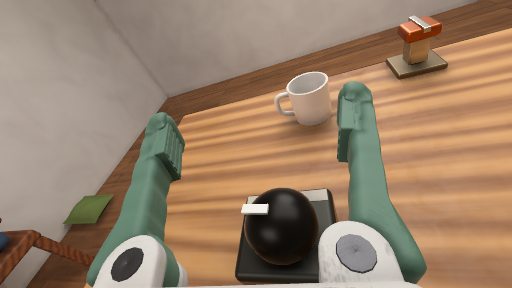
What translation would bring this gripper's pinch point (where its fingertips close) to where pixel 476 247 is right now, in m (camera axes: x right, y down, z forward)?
(0.240, 0.130, 0.092)

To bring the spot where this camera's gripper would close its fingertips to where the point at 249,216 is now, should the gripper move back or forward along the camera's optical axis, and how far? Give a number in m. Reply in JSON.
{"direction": "forward", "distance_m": 0.080}

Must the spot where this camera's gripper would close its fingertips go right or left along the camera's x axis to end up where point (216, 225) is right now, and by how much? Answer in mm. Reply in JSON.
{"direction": "left", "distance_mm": 68}

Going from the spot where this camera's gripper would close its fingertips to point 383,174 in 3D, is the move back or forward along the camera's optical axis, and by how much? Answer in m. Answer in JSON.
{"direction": "back", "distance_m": 0.064}

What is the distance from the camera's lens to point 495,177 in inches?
10.46

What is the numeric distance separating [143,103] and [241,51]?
1618mm

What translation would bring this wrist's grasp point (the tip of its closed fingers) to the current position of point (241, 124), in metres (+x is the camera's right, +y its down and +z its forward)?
(-0.038, -0.035, 0.425)

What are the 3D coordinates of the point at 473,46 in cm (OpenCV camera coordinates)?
(46.7, -20.9, 44.8)

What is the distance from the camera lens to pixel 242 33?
2.702m

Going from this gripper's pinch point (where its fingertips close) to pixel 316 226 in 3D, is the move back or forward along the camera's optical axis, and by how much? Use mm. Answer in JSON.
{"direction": "forward", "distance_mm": 65}

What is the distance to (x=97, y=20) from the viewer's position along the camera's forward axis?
262.7cm

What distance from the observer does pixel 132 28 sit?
2.818m

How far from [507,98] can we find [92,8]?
3.689 meters

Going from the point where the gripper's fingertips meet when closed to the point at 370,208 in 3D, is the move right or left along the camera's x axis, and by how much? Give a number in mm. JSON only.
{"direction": "right", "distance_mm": 36}

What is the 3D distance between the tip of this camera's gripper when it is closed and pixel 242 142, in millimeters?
371

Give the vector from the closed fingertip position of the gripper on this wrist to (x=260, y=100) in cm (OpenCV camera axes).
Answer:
(1.4, -11.0, 47.8)

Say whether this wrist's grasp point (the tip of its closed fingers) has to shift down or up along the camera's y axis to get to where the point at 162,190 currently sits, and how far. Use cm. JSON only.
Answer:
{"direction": "down", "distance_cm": 4.0}

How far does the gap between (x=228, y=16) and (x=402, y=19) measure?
2.035 meters

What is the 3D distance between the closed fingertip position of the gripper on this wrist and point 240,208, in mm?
273

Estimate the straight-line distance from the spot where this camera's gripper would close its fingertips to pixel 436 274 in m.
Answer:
0.265
